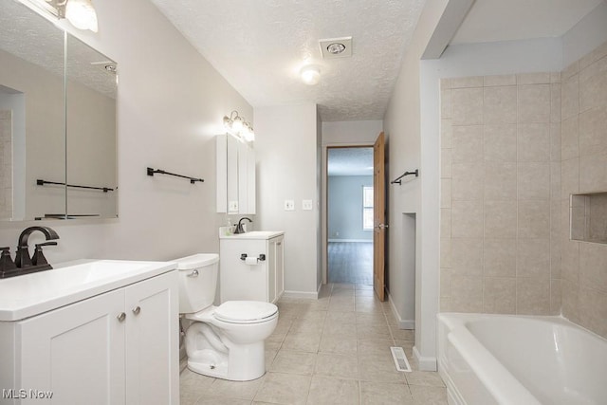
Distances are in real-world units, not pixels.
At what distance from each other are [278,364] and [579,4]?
278 cm

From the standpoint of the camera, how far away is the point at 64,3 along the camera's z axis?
1200 mm

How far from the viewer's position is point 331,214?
9.75 meters

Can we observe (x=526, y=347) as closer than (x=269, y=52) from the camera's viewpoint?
Yes

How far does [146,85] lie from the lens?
5.60 ft

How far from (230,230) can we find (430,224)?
5.85 feet

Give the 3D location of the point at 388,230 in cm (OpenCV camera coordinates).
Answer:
(104, 35, 351)

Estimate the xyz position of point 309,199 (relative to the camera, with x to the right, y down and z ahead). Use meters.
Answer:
(0.08, -0.03, 3.49)

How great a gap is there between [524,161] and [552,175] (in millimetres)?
181

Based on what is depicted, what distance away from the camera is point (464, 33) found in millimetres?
1781

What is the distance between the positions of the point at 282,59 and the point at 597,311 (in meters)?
2.65

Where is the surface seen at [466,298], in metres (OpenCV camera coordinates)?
(1.06, 0.62, 1.86)

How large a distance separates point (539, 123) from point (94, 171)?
8.38ft

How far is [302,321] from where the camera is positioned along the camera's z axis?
2783 mm

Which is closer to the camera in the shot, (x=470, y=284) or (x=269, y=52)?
(x=470, y=284)

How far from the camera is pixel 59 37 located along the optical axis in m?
1.22

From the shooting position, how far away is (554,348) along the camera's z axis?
5.20 ft

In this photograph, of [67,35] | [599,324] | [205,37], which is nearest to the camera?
[67,35]

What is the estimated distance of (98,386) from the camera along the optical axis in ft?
2.83

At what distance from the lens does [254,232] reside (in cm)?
306

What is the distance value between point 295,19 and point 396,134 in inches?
58.8

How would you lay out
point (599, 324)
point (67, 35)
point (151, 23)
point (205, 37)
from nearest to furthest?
1. point (67, 35)
2. point (599, 324)
3. point (151, 23)
4. point (205, 37)

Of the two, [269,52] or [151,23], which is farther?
[269,52]
